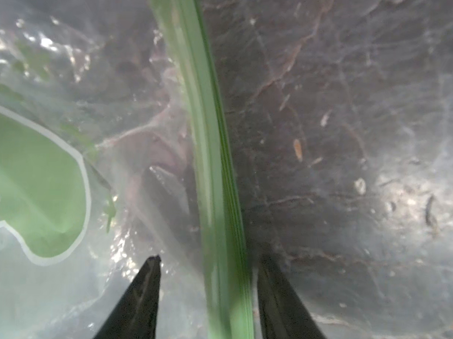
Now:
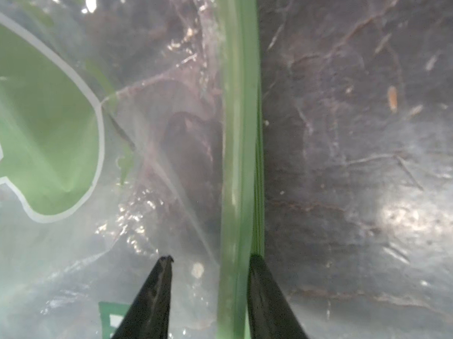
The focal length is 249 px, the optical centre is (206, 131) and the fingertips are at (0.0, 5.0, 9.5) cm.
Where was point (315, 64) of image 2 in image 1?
[232, 119]
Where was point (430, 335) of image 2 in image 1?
out of view
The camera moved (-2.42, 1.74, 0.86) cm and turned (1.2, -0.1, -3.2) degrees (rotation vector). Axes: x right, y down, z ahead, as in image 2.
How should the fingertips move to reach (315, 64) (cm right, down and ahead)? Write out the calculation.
Match in image 1: (232, 119)
Lens distortion: small
With the camera's turn undone = (232, 119) rotated by (-1.2, 0.1, 3.2) degrees = (233, 126)
Disparity in x = 233 - 315 = -82 px
Pixels from centre = 233 - 206 = 27 px
Depth = (focal length × move right - pixels from centre × move ahead) / disparity = (249 × (-2.42) - 27 × 0.86) / (-82) = (-602.58 - 23.22) / (-82) = -625.8 / (-82) = 7.6 cm
Right of the camera ≈ 3.3 cm
Down from the camera ≈ -1.9 cm
Offset = (right, down, depth) - fingertips = (3.3, -1.9, 7.6) - (0.0, 5.0, 9.5) = (3.3, -6.9, -1.9) cm
Would the fingertips close on that exact spot? no
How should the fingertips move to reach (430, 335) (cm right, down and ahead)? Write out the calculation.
Match in image 1: out of view, so can't triangulate
Depth ≈ 8.2 cm
Right of the camera ≈ 7.4 cm
Down from the camera ≈ 6.4 cm
Offset = (right, down, depth) - fingertips = (7.4, 6.4, 8.2) - (0.0, 5.0, 9.5) = (7.4, 1.4, -1.3) cm
Would the fingertips close on that exact spot? no
